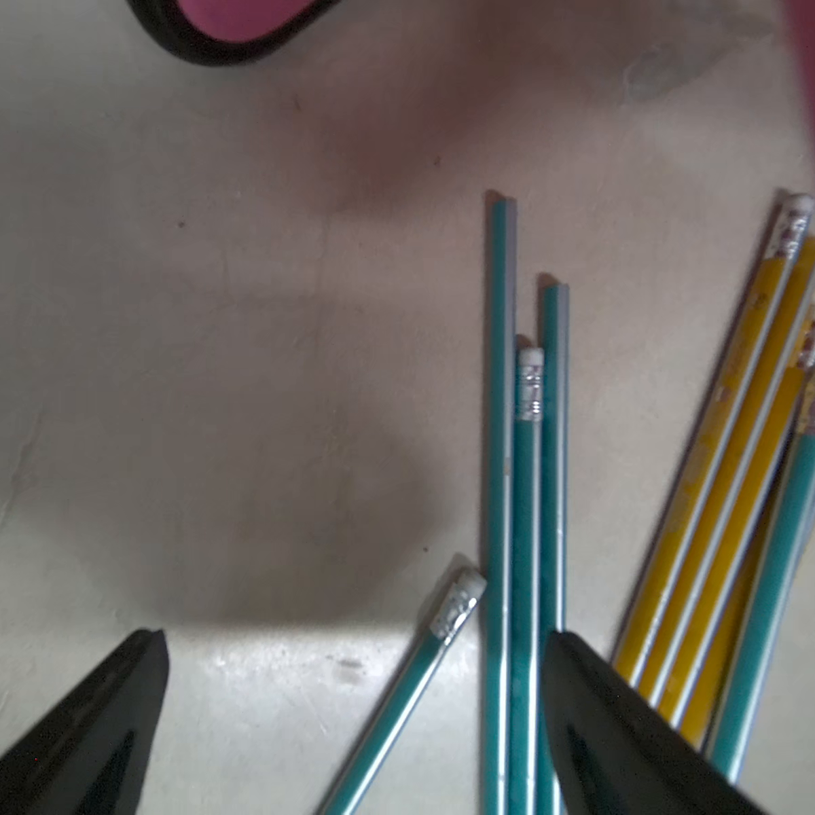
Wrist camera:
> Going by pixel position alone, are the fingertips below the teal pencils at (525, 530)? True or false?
True
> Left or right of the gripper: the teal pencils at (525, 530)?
Right
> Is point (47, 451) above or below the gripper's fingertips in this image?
Above
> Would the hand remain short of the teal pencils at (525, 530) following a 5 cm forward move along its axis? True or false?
False
